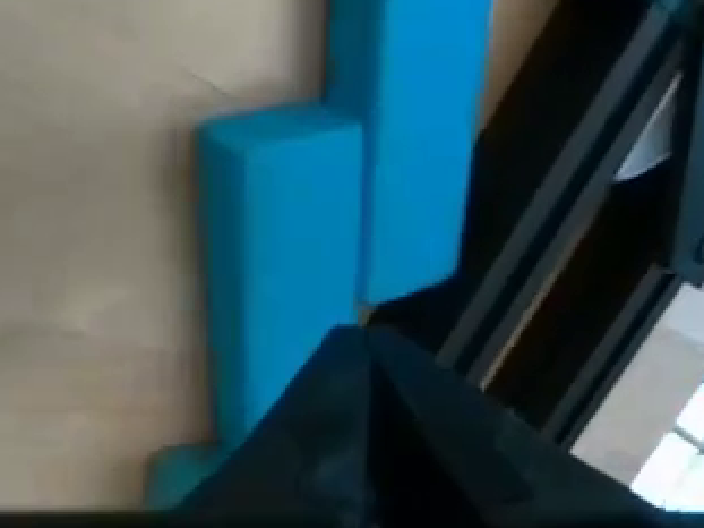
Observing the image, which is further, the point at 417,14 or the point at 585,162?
the point at 585,162

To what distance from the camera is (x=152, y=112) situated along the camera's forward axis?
0.373ft

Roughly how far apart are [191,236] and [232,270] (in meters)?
0.011

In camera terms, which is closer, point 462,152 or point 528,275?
point 462,152

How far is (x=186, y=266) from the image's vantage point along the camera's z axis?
5.14 inches

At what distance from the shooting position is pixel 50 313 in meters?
0.120

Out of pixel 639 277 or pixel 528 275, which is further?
pixel 639 277

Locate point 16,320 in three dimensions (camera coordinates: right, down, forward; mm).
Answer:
(-56, 9, 117)

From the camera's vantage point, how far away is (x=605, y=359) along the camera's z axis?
7.72 inches

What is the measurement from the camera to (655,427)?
0.906ft

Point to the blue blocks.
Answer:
[238, 415]

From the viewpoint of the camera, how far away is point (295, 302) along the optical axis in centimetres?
13.0

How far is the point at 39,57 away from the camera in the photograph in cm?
10.0

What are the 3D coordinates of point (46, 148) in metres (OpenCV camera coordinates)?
(-0.046, -0.018, 0.107)

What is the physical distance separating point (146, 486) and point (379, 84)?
9.4 centimetres

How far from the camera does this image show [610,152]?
15.5 centimetres

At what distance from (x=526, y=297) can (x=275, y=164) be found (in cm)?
7.2

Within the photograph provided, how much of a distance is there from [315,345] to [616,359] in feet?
0.319
